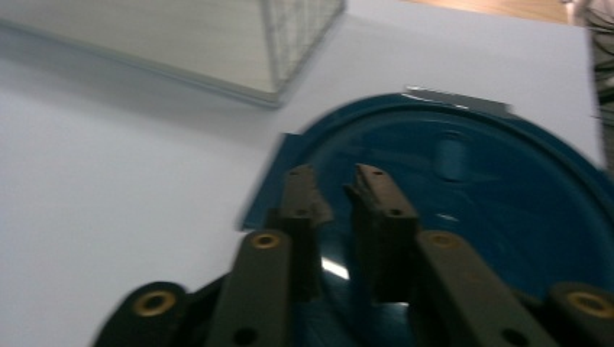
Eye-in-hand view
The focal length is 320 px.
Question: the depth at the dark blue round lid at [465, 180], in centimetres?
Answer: 16.8

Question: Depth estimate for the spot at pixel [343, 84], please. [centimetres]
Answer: 27.1

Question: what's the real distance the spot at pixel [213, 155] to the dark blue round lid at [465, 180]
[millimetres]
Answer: 169

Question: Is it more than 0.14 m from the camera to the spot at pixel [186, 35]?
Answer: Yes.

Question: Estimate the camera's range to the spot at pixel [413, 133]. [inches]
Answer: 6.7

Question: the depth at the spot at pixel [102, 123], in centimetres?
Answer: 25.9

